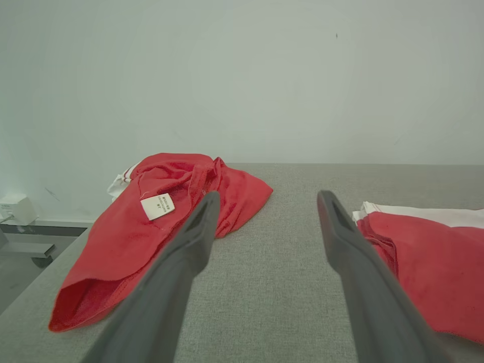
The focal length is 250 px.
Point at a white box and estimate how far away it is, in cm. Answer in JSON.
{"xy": [15, 209], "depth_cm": 76.1}
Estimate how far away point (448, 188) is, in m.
0.385
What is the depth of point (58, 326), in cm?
20.4
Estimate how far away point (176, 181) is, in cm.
33.2
